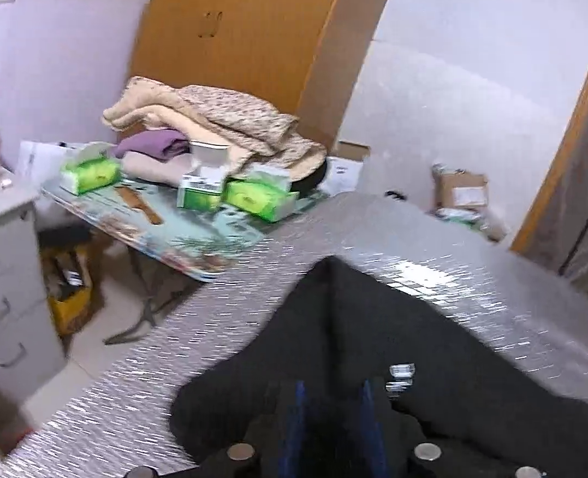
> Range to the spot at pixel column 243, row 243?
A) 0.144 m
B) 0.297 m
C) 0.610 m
C
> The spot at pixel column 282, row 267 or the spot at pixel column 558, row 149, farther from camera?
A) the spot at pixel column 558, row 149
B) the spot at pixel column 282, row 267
A
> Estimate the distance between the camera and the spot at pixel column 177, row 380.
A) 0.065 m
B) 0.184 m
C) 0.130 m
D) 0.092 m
B
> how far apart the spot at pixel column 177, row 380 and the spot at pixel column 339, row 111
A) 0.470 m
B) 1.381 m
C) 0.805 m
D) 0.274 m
B
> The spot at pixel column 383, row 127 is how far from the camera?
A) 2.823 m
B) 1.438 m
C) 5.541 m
B
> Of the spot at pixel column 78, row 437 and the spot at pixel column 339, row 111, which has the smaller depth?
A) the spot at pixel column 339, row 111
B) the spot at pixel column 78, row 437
B
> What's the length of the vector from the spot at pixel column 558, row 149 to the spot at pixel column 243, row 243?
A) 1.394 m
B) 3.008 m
A
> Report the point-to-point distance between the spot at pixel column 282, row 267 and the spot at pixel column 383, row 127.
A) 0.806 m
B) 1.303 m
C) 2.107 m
B
